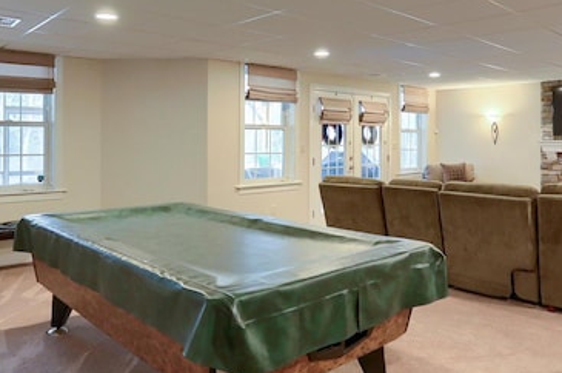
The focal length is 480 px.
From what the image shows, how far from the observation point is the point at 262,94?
6.07 m

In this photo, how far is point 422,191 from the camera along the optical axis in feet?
14.0

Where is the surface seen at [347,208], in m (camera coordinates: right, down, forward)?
(0.66, 0.21, 4.88)

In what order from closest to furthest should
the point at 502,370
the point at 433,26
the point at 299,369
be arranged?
the point at 299,369, the point at 502,370, the point at 433,26

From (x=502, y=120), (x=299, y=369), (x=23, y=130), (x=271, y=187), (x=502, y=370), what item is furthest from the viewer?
(x=502, y=120)

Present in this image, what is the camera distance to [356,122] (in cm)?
755

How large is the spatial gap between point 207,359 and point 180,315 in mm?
216

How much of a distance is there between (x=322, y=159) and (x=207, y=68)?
244cm

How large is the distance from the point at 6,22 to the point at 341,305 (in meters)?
3.48

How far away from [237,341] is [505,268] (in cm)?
313

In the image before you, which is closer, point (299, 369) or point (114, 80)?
point (299, 369)

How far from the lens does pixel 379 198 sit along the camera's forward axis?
4.61m

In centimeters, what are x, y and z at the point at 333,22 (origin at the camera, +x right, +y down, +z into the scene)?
(42, -133, 377)

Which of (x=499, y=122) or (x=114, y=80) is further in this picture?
(x=499, y=122)

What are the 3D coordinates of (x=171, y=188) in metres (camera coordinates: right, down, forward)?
(-1.30, 0.02, 5.62)

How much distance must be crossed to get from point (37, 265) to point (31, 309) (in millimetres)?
875

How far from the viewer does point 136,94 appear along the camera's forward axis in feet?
18.2

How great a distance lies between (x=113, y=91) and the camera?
554cm

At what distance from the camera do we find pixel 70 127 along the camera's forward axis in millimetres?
5347

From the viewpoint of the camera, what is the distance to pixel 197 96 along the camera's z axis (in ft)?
18.0

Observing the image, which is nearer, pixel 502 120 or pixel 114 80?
pixel 114 80

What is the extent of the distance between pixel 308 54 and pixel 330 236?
3132mm

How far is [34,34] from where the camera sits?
162 inches
